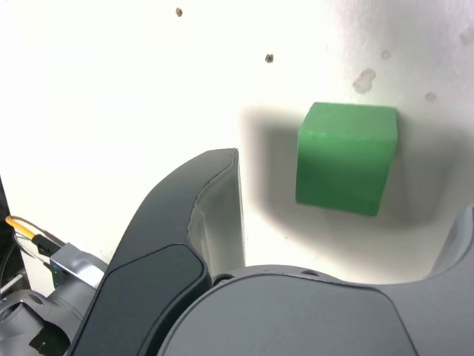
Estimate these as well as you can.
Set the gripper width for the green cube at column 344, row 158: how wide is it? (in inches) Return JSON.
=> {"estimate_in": 1.5}
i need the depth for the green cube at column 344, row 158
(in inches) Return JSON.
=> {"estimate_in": 4.9}
